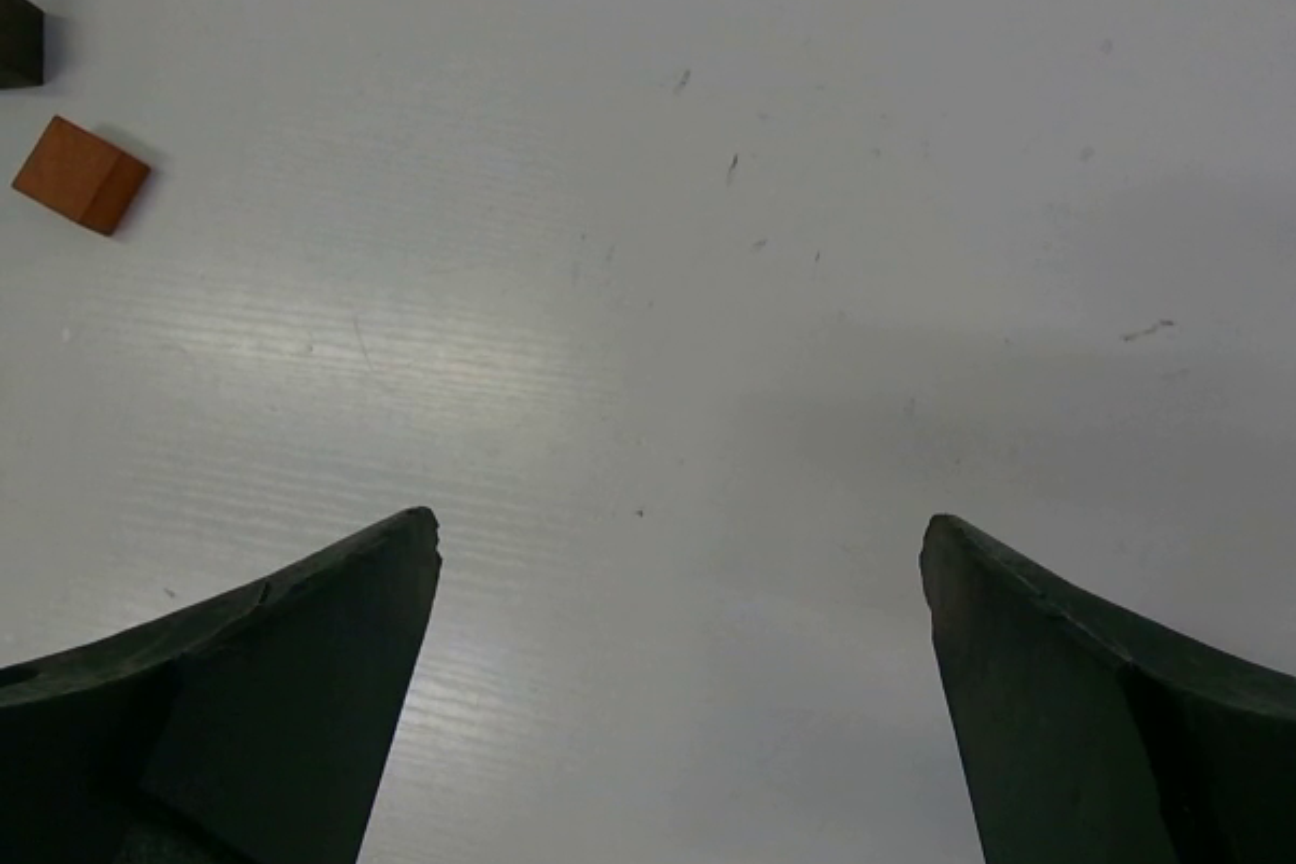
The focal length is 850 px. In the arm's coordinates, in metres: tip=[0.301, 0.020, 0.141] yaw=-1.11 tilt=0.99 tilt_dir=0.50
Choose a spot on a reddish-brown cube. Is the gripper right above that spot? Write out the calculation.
Reddish-brown cube: pixel (74, 173)
Spot straight below the gripper: (717, 528)
Offset right in the image ≈ -0.220 m
Offset up in the image ≈ 0.121 m
Image right, in the arm's axes = (cos(yaw), sin(yaw)) = (cos(-1.11), sin(-1.11)) = (0.445, -0.896)
Image up, in the arm's axes = (-sin(yaw), cos(yaw)) = (0.896, 0.445)
Move = offset right × image right + offset up × image up = -0.220 × (0.445, -0.896) + 0.121 × (0.896, 0.445) = (0.011, 0.251) m
New position = tip + move = (0.301, 0.020) + (0.011, 0.251) = (0.312, 0.271) m
Length of the move = √(0.011² + 0.251²) = 0.251 m
Lined up (within 0.02 m)? 0.251 ≥ 0.02, so no
